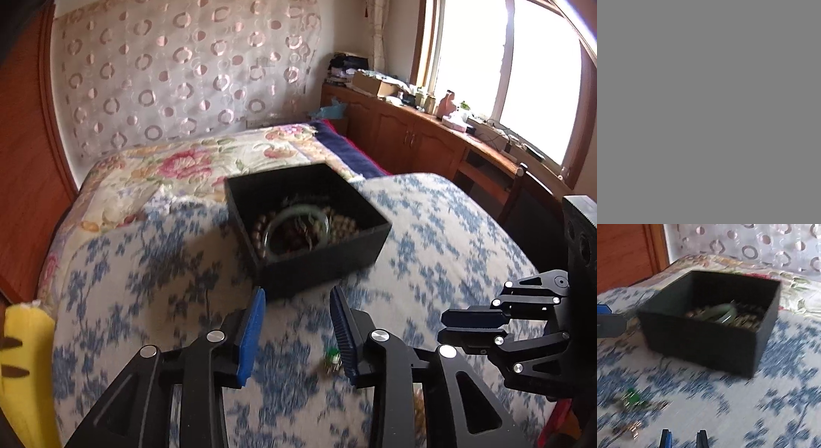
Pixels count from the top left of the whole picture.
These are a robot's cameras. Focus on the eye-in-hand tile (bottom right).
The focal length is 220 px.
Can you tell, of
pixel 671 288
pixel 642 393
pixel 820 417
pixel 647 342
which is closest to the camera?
pixel 820 417

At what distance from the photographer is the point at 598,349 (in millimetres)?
264

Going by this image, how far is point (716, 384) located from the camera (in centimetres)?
20.1

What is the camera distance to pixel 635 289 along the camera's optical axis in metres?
0.42

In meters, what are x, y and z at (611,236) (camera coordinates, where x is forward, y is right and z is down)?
(1.004, -0.495, -0.569)

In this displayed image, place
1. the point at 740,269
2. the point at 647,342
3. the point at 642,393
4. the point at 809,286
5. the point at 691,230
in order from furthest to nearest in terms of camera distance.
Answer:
the point at 691,230, the point at 740,269, the point at 809,286, the point at 647,342, the point at 642,393

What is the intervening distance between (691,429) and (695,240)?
2.28 meters

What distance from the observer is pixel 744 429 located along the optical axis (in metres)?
0.16

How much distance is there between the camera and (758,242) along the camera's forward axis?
1.92 m

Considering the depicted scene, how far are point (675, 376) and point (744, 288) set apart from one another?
150 millimetres

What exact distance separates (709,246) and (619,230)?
1246 mm

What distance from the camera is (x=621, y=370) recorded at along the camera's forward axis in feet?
0.74

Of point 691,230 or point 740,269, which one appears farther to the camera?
point 691,230

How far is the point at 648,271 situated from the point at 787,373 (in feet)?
4.34

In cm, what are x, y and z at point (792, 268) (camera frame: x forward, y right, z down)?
(191.4, 80.4, -67.6)

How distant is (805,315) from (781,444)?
817mm

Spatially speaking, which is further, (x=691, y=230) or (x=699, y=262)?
(x=691, y=230)

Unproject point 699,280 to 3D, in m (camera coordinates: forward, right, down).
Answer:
(0.305, -0.012, -0.080)

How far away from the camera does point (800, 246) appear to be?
5.791ft

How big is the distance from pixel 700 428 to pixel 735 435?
0.03m

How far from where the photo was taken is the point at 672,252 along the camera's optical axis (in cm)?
233.9

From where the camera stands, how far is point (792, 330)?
0.27 metres

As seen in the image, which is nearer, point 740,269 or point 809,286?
point 809,286
